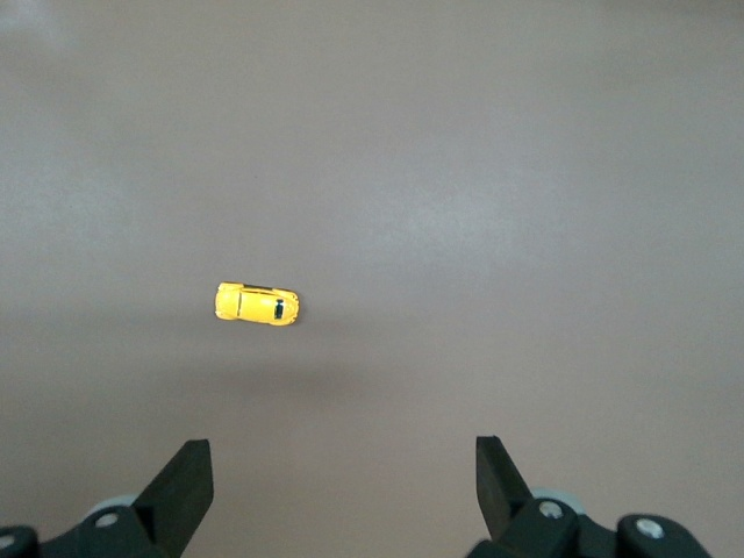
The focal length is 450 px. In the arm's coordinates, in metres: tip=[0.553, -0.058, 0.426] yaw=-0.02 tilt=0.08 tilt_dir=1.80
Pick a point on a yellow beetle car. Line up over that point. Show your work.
Yellow beetle car: pixel (251, 302)
Going straight down, the gripper lands at: (370, 313)
Offset right in the picture ≈ -0.145 m
Offset up in the picture ≈ 0.019 m
Picture right, in the arm's axes = (cos(yaw), sin(yaw)) = (cos(-0.02), sin(-0.02)) = (1.000, -0.020)
Picture up, in the arm's axes = (-sin(yaw), cos(yaw)) = (0.020, 1.000)
Move = offset right × picture right + offset up × picture up = -0.145 × (1.000, -0.020) + 0.019 × (0.020, 1.000) = (-0.145, 0.022) m
Goal = tip + move = (0.553, -0.058) + (-0.145, 0.022) = (0.408, -0.036) m
Length of the move = √((-0.145)² + 0.022²) = 0.147 m
Lined up already (within 0.02 m)? 0.147 ≥ 0.02, so no
